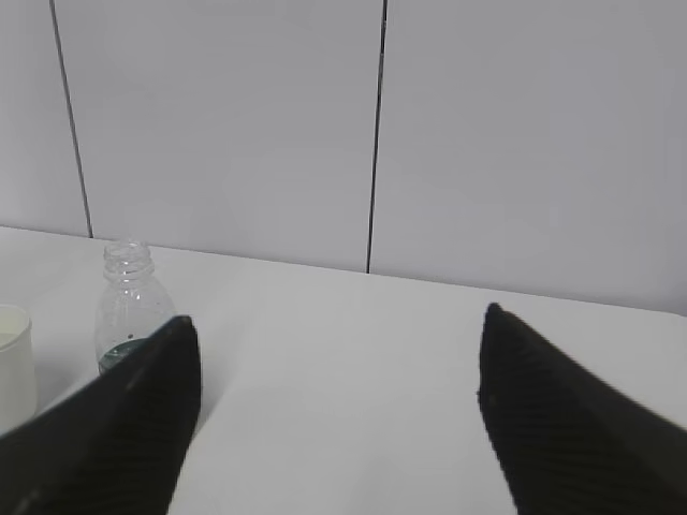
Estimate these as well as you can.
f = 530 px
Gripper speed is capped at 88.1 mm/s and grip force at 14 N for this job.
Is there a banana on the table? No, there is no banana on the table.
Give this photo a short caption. Gripper over a white table
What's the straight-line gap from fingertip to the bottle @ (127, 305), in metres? 0.290 m.
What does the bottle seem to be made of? It seems to be made of clear plastic.
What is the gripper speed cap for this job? 88.1 mm/s
